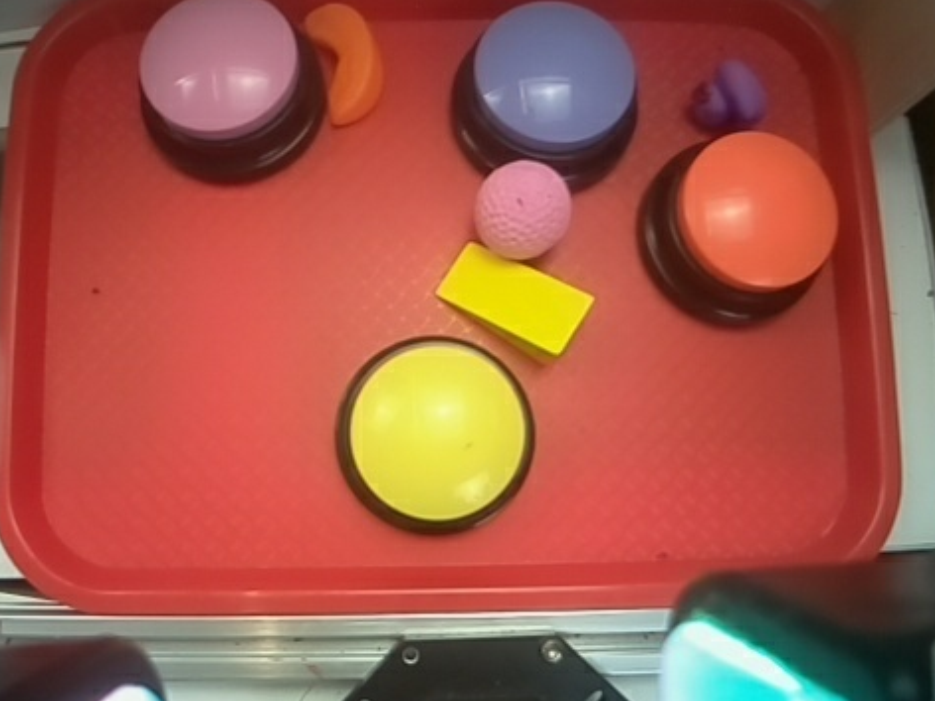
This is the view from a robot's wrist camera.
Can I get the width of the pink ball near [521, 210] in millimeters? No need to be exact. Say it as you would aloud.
Forty-one millimetres.
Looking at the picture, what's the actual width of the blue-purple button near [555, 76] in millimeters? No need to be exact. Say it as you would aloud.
Eighty-one millimetres.
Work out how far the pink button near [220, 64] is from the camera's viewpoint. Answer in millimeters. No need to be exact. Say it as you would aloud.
Two hundred seventy-seven millimetres.
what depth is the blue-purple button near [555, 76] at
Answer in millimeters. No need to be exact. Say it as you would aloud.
Two hundred seventy-five millimetres.
